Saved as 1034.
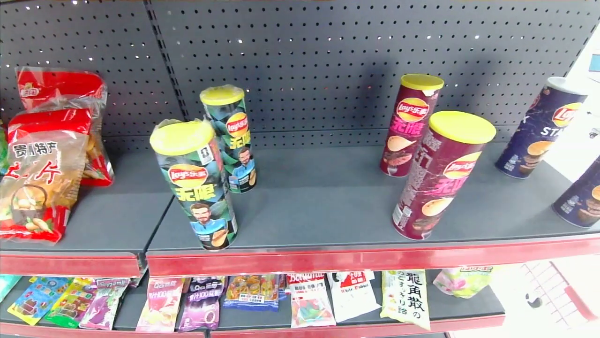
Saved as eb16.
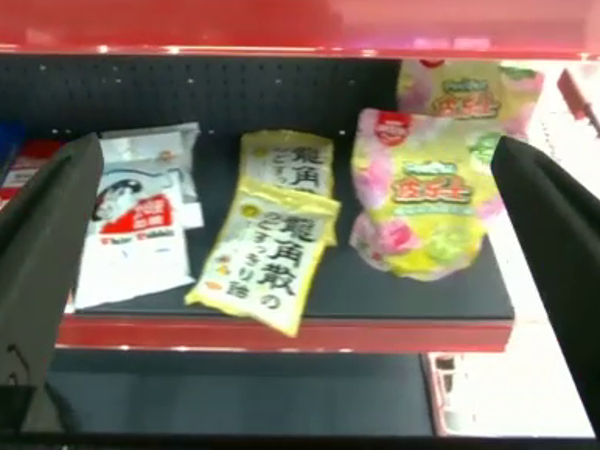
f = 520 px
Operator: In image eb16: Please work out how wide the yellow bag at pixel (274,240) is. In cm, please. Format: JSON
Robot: {"value_cm": 12.3}
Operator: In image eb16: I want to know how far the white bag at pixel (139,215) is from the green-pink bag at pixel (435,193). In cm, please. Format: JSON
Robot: {"value_cm": 34.7}
